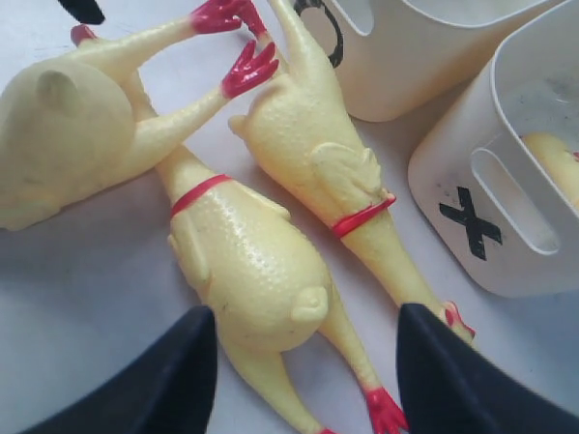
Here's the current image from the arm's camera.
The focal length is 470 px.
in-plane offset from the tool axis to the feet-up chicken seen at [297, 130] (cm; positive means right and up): [+0, +1]
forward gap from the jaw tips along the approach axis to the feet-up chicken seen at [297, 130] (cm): 22
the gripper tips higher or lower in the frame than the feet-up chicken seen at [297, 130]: lower
